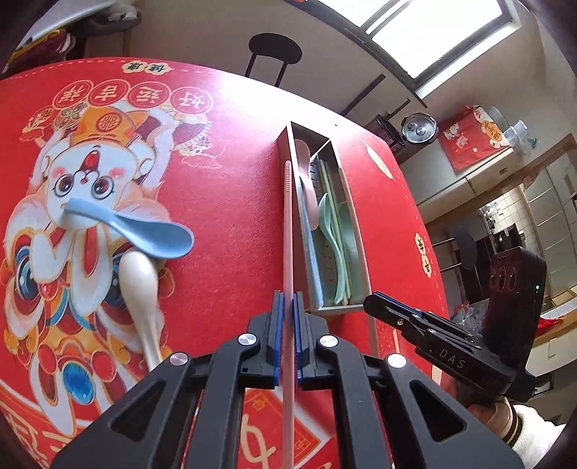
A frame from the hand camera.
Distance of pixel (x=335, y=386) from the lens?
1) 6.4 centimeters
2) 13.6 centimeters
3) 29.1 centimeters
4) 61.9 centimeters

1) 6.4 centimeters

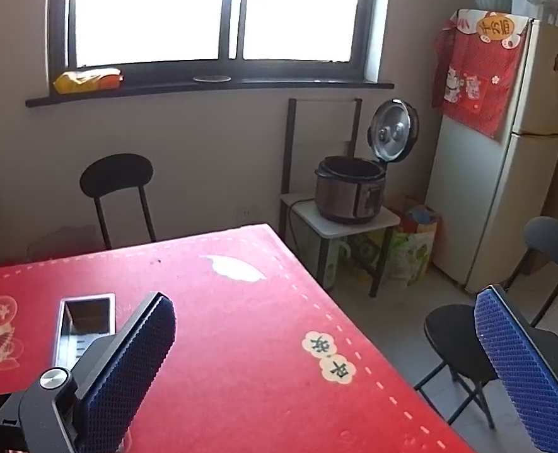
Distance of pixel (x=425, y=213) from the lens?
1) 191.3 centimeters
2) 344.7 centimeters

1) 191.3 centimeters

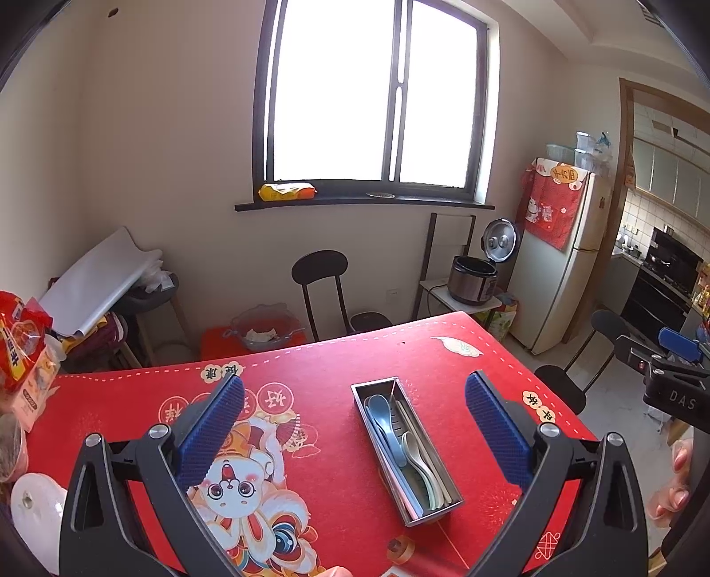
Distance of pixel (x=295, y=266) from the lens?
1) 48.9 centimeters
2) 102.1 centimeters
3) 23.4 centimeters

2) 102.1 centimeters

